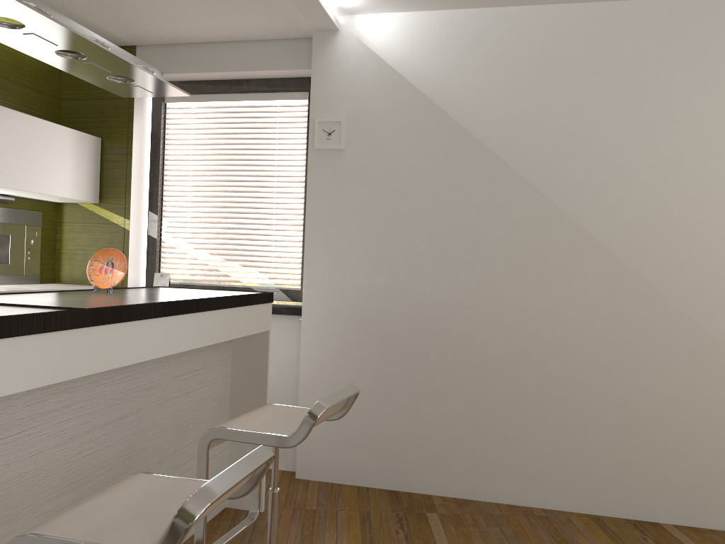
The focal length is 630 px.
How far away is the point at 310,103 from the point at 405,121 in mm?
587

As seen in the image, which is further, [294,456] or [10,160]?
[294,456]

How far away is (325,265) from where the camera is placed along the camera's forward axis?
3716mm

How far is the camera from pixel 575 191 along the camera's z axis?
3.39 meters

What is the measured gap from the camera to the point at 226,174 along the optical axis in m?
4.19

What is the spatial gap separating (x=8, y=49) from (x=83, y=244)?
1.26m

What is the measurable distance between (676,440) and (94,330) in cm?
291

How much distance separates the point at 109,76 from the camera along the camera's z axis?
8.42ft

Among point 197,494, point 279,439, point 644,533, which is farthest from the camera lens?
point 644,533

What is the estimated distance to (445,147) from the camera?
3.55 m

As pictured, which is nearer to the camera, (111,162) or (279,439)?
(279,439)

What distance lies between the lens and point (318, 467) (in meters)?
3.73

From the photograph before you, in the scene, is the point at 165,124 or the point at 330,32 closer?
the point at 330,32

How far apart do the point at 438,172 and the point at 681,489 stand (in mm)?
2118

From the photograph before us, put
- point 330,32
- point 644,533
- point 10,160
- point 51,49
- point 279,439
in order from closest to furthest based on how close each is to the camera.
point 279,439, point 51,49, point 644,533, point 10,160, point 330,32

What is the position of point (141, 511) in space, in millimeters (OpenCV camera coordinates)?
(-478, 517, 1359)

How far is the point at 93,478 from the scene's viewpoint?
7.22 ft

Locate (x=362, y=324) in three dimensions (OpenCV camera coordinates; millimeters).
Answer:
(2, 304, 3663)

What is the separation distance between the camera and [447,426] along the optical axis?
355 centimetres

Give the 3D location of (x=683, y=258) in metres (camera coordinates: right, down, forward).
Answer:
(1.67, -0.07, 3.27)

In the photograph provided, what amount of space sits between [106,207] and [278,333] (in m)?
1.46

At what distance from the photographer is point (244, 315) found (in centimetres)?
291

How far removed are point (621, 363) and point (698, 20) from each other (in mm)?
1828
